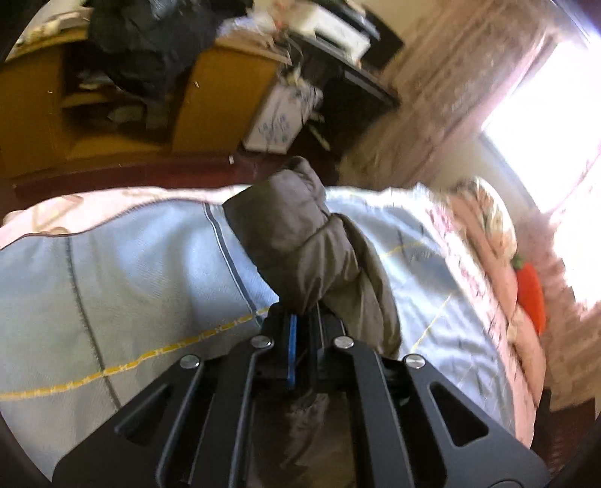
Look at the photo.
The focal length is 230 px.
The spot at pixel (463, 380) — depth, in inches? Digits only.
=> 11.4
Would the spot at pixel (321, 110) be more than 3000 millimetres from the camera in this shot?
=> No
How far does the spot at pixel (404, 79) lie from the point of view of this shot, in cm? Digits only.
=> 117.2
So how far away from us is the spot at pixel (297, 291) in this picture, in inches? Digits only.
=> 4.1
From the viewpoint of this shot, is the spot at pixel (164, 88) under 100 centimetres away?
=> Yes
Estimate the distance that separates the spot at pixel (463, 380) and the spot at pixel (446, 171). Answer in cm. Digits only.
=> 126.5
